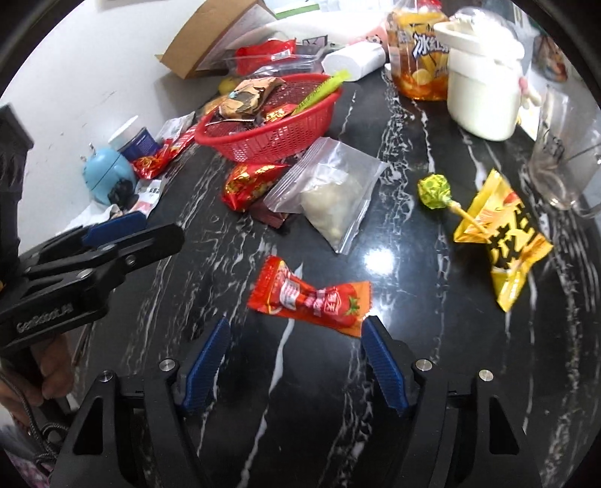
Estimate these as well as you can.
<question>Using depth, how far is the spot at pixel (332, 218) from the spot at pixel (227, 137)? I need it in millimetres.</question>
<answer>Somewhere around 120 millimetres.</answer>
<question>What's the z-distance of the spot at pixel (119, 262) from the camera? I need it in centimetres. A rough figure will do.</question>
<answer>It's 9 centimetres away.</answer>
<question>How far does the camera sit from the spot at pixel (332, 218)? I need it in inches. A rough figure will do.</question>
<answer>Around 7 inches.</answer>
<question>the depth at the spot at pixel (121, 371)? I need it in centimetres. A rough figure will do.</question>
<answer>The depth is 16 centimetres.</answer>
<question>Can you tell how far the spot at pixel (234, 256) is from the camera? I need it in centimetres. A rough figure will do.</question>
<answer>Estimated at 19 centimetres.</answer>
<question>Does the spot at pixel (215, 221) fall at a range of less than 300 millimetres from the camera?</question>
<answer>Yes.</answer>
